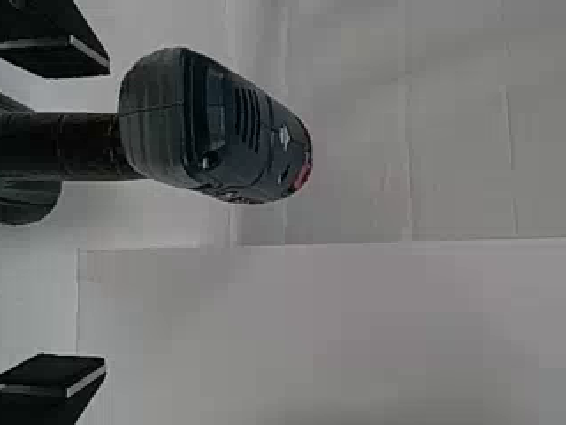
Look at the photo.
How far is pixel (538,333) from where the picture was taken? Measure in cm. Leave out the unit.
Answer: 25.9
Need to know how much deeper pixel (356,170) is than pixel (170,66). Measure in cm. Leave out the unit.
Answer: 75.9
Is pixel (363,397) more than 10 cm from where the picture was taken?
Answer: yes
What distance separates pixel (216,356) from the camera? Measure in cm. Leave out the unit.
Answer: 27.3
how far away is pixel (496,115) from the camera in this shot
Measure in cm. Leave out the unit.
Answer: 86.4
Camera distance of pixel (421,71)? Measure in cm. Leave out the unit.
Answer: 88.8
